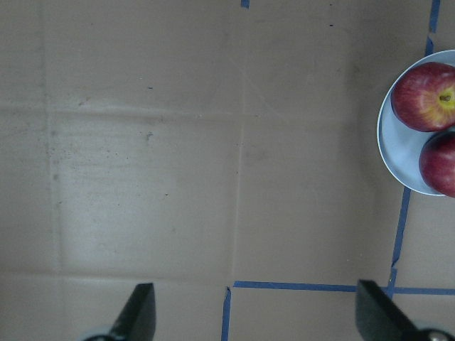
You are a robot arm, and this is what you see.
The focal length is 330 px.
Tell me how far the end effector's fingertips are from the apple at column 422, row 99. Use inches.
approximately 12.2 inches
